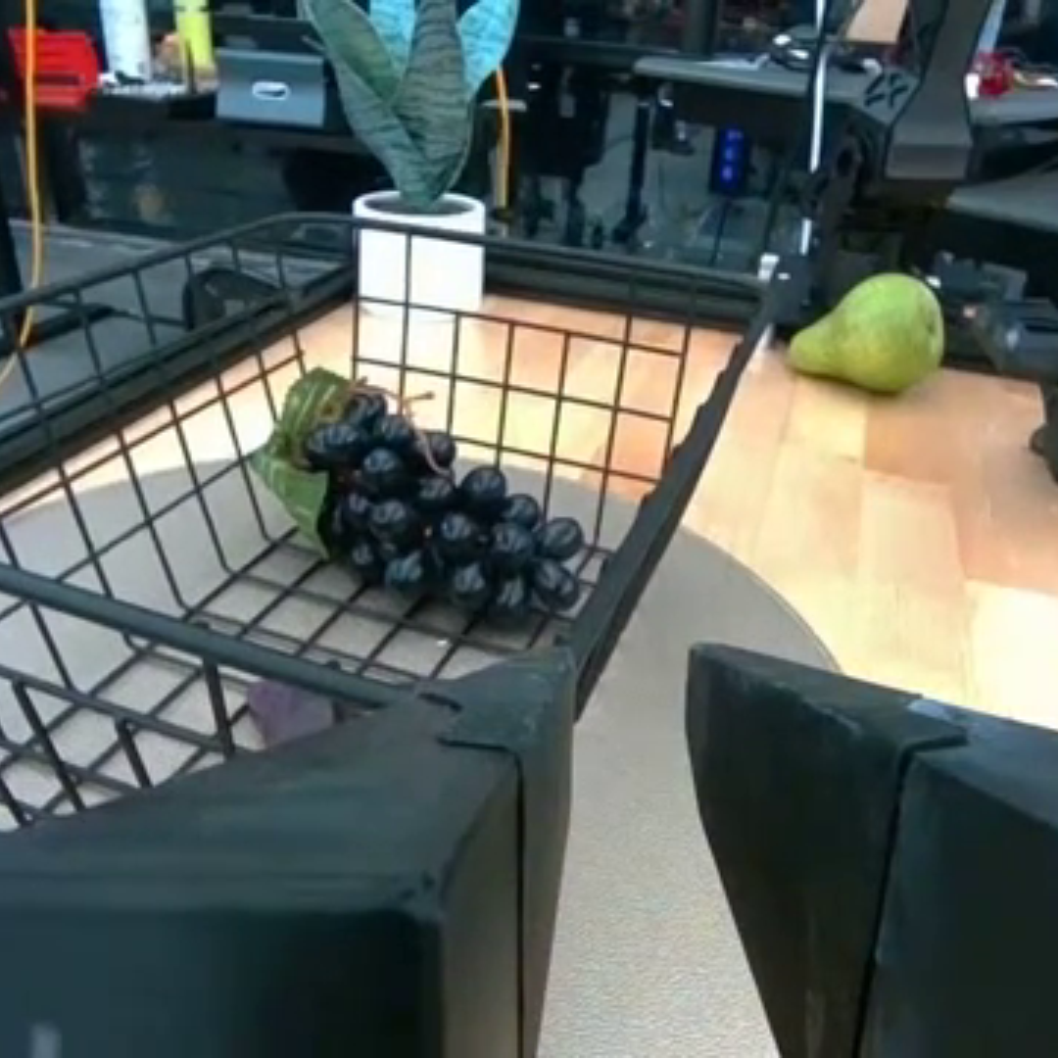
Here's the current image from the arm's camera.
Is the width of the green pear shorter than 4 cm?
(A) Yes (B) No
Answer:
(B)
For horizontal centring in the photo, must the green pear travel left or right?
(A) left (B) right
Answer:
(A)
